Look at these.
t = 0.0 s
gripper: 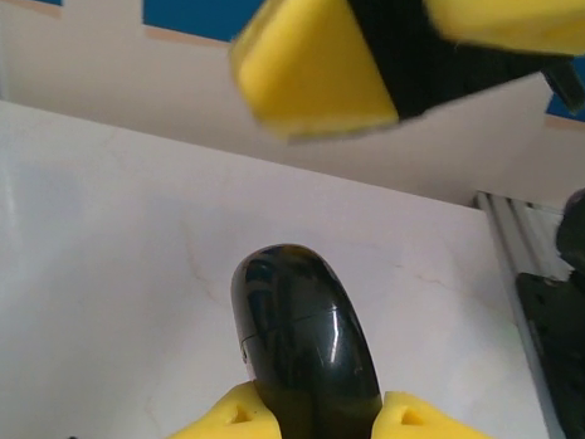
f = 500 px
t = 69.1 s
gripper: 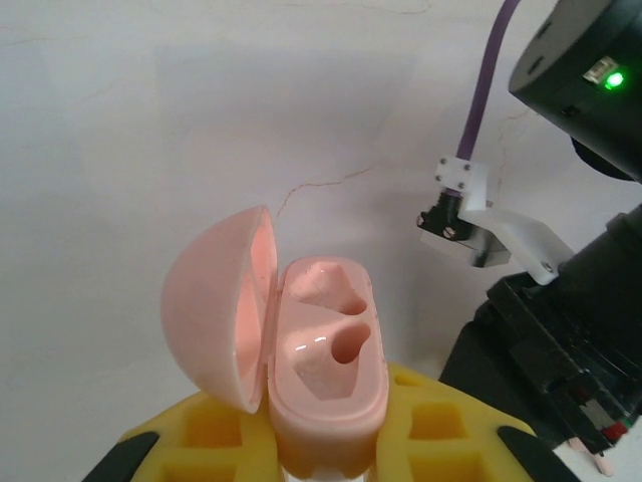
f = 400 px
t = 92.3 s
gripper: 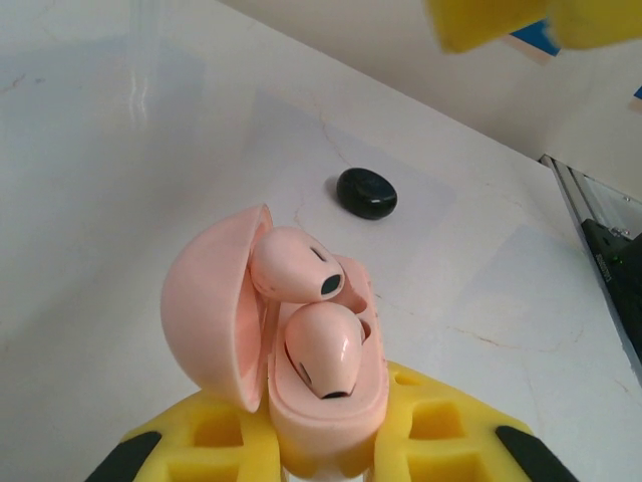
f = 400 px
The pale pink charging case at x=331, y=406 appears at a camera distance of 6 cm.
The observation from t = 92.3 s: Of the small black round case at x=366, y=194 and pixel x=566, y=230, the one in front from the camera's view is the small black round case at x=366, y=194.
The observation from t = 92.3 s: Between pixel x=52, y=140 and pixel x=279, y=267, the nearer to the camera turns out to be pixel x=279, y=267.
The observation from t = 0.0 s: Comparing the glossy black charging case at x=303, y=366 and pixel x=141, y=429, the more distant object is pixel x=141, y=429.
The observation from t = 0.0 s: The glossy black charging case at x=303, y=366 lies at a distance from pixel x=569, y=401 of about 36 cm.
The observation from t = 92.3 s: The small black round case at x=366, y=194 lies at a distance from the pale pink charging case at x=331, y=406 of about 24 cm.
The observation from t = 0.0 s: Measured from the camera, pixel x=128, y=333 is 36 cm away.
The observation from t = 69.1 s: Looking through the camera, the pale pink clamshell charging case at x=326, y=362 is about 7 cm away.
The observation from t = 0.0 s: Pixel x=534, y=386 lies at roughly 37 cm from the camera.
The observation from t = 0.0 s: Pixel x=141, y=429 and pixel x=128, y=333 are 8 cm apart.
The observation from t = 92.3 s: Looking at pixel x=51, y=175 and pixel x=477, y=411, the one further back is pixel x=51, y=175.
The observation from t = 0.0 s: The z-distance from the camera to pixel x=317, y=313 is 8 cm.
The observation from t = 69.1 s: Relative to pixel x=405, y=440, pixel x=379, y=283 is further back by 20 cm.
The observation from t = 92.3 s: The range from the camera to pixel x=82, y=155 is 24 cm.
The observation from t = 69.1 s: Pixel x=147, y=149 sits 27 cm from the camera.
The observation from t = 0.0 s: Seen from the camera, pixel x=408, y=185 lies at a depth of 70 cm.
